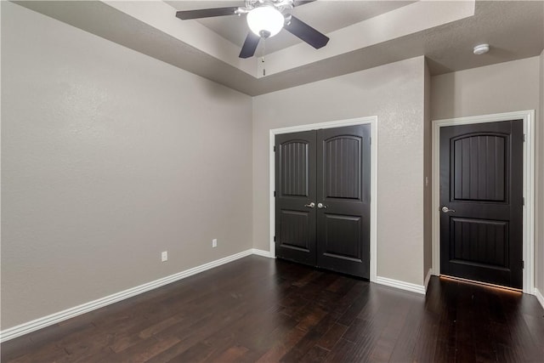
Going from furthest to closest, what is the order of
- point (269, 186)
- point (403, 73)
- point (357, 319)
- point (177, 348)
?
point (269, 186) → point (403, 73) → point (357, 319) → point (177, 348)

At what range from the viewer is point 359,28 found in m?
2.92

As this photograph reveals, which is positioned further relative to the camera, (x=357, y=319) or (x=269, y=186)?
(x=269, y=186)

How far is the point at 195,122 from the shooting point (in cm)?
369

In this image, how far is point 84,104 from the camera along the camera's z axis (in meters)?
2.63

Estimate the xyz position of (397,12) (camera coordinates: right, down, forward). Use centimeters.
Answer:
(130, -175, 269)

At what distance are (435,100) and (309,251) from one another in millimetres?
2818

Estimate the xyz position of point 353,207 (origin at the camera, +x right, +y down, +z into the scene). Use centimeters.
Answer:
(113, 35, 361)

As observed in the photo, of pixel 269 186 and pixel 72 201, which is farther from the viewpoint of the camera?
pixel 269 186

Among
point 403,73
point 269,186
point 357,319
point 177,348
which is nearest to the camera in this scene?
point 177,348

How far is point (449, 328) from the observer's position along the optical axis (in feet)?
7.72

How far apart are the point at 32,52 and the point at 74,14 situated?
0.50 meters

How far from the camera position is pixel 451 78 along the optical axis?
3.53m

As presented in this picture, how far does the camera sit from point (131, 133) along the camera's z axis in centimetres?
301

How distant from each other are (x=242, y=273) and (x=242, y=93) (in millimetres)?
2905

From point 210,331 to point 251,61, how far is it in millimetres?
3327

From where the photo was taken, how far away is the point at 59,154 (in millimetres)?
2477

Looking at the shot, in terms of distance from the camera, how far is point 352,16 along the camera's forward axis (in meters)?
2.82

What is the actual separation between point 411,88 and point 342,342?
2.86 meters

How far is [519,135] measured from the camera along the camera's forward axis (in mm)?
3125

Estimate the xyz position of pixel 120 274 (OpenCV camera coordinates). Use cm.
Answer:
(-170, 104, 292)

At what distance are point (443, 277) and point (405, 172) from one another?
5.45 feet
